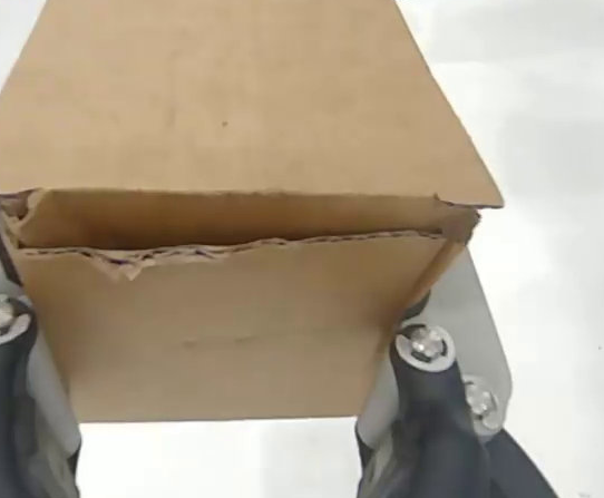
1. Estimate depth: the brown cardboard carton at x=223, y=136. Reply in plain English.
It's roughly 8.8 centimeters from the lens.
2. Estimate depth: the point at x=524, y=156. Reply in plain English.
It's roughly 47.2 centimeters from the lens.
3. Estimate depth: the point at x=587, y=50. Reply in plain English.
It's roughly 52.1 centimeters from the lens.
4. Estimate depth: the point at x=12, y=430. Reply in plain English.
It's roughly 7.4 centimeters from the lens.
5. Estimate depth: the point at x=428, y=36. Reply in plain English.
It's roughly 56.4 centimeters from the lens.
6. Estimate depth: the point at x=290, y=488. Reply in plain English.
It's roughly 36.8 centimeters from the lens.
